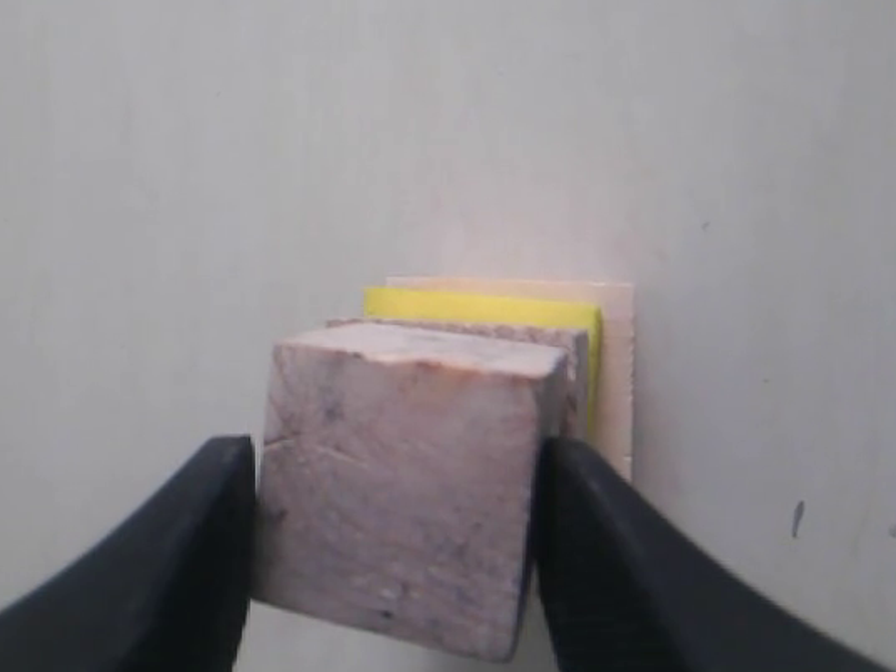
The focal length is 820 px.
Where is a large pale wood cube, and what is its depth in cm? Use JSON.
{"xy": [406, 431], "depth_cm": 10.9}
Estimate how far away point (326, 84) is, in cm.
36.4
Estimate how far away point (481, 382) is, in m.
0.11
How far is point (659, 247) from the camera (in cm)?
32.8
